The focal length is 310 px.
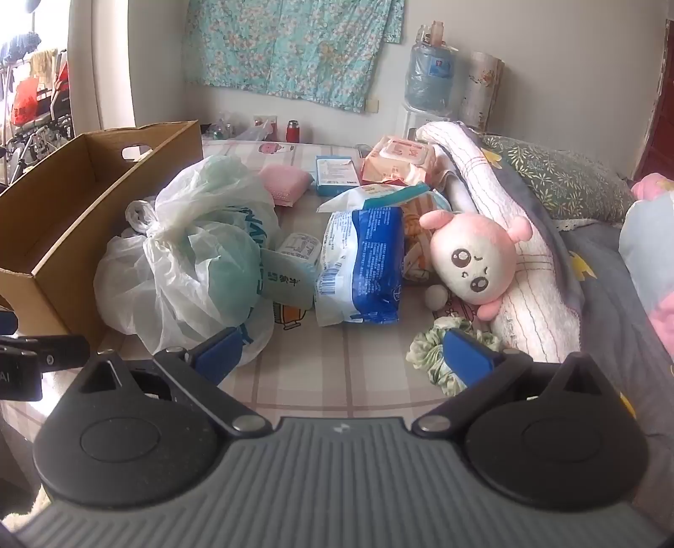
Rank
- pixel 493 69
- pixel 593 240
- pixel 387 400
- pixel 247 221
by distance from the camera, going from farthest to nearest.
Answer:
pixel 493 69 → pixel 593 240 → pixel 247 221 → pixel 387 400

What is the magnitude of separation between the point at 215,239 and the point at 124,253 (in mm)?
84

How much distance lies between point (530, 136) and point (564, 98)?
14.85 inches

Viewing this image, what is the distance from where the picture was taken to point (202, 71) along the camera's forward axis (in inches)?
67.93

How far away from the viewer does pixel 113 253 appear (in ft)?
0.71

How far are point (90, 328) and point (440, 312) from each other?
348 millimetres

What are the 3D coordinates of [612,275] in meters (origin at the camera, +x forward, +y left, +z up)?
(0.332, -0.389, -0.022)

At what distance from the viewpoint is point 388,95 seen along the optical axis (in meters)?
1.73

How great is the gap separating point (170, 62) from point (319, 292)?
7.047 ft

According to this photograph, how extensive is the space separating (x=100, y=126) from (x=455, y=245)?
6.927ft

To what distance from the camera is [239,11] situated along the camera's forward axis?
4.774 feet

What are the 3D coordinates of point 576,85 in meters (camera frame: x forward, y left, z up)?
(1.346, -1.470, 1.097)

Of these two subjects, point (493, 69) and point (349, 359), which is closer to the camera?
point (349, 359)

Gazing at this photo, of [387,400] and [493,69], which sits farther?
[493,69]

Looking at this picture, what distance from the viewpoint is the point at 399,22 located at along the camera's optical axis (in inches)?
55.97

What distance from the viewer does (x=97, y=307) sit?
9.09 inches

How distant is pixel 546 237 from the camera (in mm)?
335

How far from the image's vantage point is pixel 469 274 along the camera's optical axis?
279 millimetres

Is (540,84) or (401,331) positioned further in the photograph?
(540,84)

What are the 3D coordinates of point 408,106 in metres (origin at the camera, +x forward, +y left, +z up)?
(1.586, -0.363, 0.850)

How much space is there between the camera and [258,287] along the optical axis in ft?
0.89

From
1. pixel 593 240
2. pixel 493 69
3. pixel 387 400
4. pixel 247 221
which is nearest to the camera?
pixel 387 400

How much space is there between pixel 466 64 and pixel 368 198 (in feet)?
5.57
